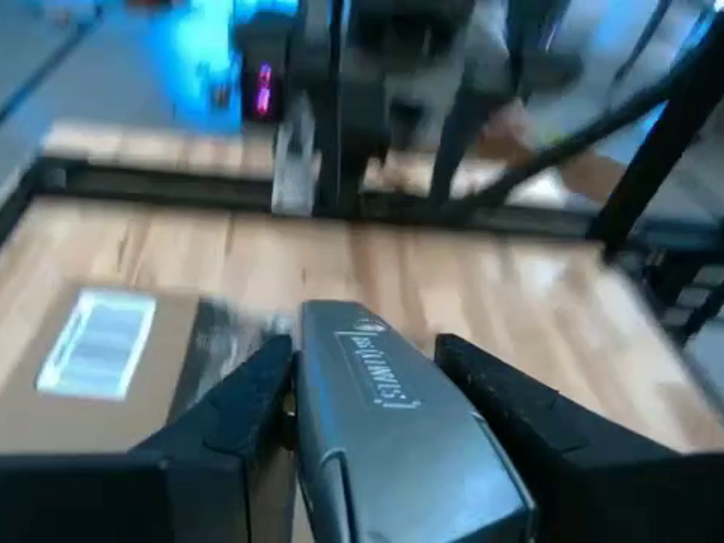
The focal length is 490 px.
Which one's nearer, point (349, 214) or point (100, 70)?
Point (349, 214).
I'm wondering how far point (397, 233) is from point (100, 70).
Looks like 289.2 cm.
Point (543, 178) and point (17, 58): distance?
It comes to 317.5 cm.
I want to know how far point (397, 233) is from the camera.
Maybe 62.9 cm.
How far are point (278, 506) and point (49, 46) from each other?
Best guess: 369.2 cm.
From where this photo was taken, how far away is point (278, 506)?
7.9 cm, roughly.
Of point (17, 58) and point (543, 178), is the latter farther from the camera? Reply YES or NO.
NO
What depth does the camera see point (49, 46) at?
Looks like 287.6 cm.
